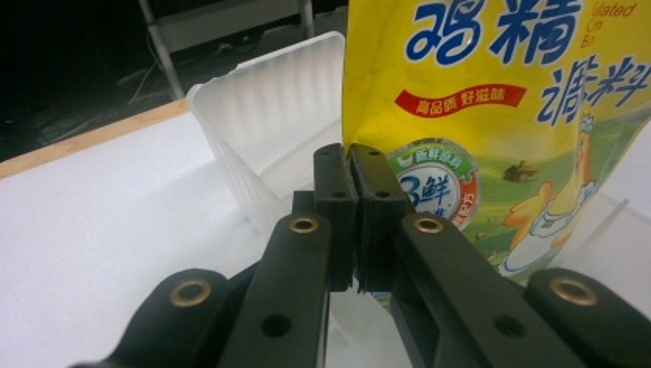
> Now determine: point 403,55 or point 38,173, which is farther from the camera?
Point 38,173.
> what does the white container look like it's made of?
It looks like thin, translucent molded plastic.
> What's the camera's distance to point 162,70 in inches?
64.2 inches.
> Say whether the printed pouch near 499,114 is located less than 8.6 inches from the camera that shot this.
Yep.
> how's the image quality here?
A bit soft and grainy, but readable
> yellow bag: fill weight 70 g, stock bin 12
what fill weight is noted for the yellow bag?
70 g
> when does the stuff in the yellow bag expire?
Can't tell, no expiry date is readable in this photo.
